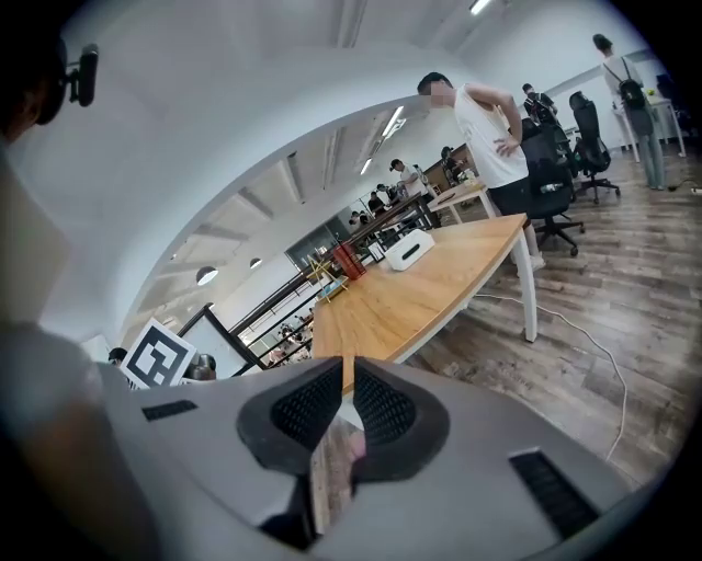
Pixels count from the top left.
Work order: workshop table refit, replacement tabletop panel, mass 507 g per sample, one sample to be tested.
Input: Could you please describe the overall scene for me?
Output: This is a wide, fisheye view of a bright indoor workspace with white walls and wood-look flooring, seen from behind a grey gripper with dark jaws. A wooden-topped table with a few items on it stands ahead, beside a dark railing. Several people are standing around the room, including one in a white sleeveless top with a hand on the hip.
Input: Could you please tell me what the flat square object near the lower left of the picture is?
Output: It is a white panel printed with a black, blocky marker pattern.
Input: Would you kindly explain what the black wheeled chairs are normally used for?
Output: They are normally used for sitting at a desk or table while working.
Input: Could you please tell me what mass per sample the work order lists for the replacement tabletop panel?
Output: The work order lists a mass of 507 g per sample.
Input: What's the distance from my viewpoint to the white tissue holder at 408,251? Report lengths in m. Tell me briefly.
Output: About 0.778 m.
